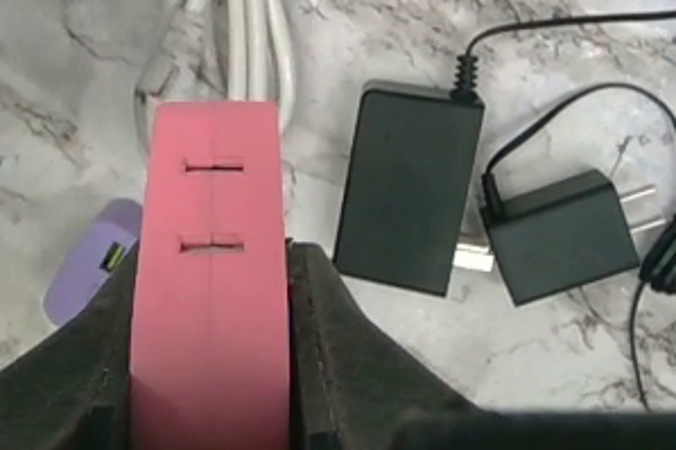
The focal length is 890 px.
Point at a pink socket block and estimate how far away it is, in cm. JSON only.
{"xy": [211, 295], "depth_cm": 9.5}
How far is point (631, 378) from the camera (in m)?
0.359
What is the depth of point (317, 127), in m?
0.349
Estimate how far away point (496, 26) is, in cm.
33.6
